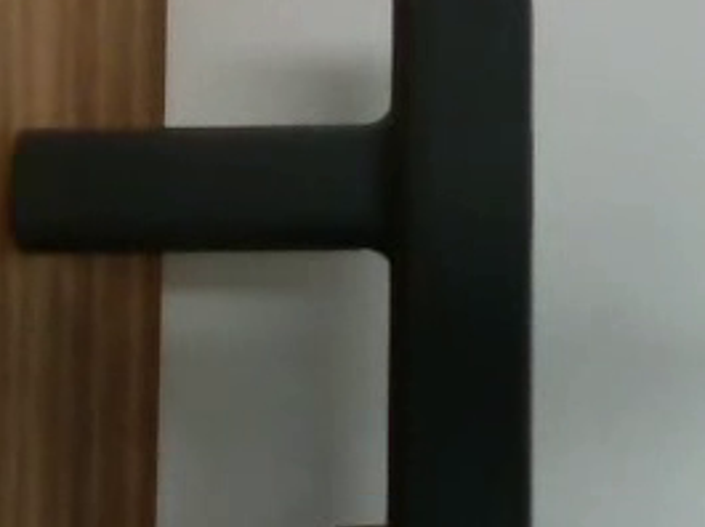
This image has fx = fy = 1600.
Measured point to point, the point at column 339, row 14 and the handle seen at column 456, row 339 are 10 centimeters apart.
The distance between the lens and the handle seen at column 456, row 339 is 15 centimeters.
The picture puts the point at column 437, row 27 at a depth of 15 centimeters.
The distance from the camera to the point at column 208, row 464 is 23 centimeters.
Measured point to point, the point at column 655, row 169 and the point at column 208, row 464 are 8 centimeters apart.
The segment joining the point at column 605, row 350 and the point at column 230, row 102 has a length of 7 centimeters.
